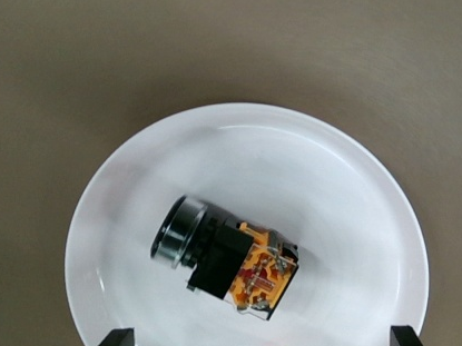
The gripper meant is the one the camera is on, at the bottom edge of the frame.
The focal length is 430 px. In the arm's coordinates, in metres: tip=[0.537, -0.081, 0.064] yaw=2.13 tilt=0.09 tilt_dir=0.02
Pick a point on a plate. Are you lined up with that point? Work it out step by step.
Plate: at (377, 210)
Going straight down, the gripper lands at: (270, 288)
Gap right in the picture ≈ 0.054 m
Gap up in the picture ≈ 0.031 m
Picture right, in the arm's axes = (cos(yaw), sin(yaw)) = (cos(2.13), sin(2.13)) = (-0.531, 0.848)
Picture up, in the arm's axes = (-sin(yaw), cos(yaw)) = (-0.848, -0.531)
Move = gap right × picture right + gap up × picture up = 0.054 × (-0.531, 0.848) + 0.031 × (-0.848, -0.531) = (-0.055, 0.029) m
Goal = tip + move = (0.537, -0.081) + (-0.055, 0.029) = (0.482, -0.052) m
Distance to move = √((-0.055)² + 0.029²) = 0.062 m
Lined up (within 0.02 m)? 0.062 ≥ 0.02, so no
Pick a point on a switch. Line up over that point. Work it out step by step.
Switch: at (227, 262)
Going straight down, the gripper lands at: (270, 288)
Gap right in the picture ≈ -0.019 m
Gap up in the picture ≈ 0.014 m
Picture right, in the arm's axes = (cos(yaw), sin(yaw)) = (cos(2.13), sin(2.13)) = (-0.531, 0.848)
Picture up, in the arm's axes = (-sin(yaw), cos(yaw)) = (-0.848, -0.531)
Move = gap right × picture right + gap up × picture up = -0.019 × (-0.531, 0.848) + 0.014 × (-0.848, -0.531) = (-0.002, -0.024) m
Goal = tip + move = (0.537, -0.081) + (-0.002, -0.024) = (0.535, -0.105) m
Distance to move = √((-0.002)² + (-0.024)²) = 0.024 m
Already lined up (within 0.02 m)? 0.024 ≥ 0.02, so no
